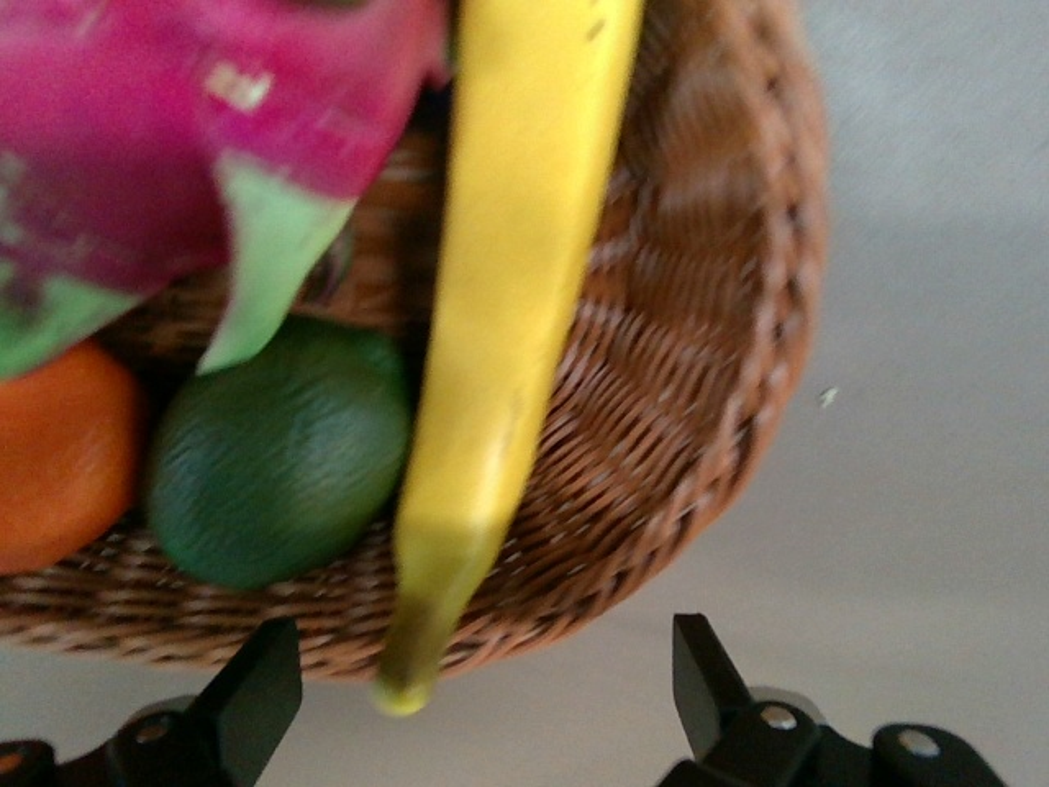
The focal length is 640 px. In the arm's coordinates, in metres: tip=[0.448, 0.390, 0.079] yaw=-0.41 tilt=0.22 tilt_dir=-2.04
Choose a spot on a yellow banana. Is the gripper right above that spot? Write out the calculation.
Yellow banana: at (544, 69)
Spot straight below the gripper: (492, 572)
Error right in the image: about 0.015 m
Error up in the image: about 0.130 m
Image right, in the arm's axes = (cos(yaw), sin(yaw)) = (cos(-0.41), sin(-0.41)) = (0.917, -0.399)
Image up, in the arm's axes = (-sin(yaw), cos(yaw)) = (0.399, 0.917)
Move = error right * image right + error up * image up = 0.015 * (0.917, -0.399) + 0.130 * (0.399, 0.917) = (0.066, 0.113) m
Goal = tip + move = (0.448, 0.390) + (0.066, 0.113) = (0.514, 0.503) m
Distance to move = sqrt(0.066^2 + 0.113^2) = 0.131 m
Lined up (within 0.02 m)? 0.131 >= 0.02, so no
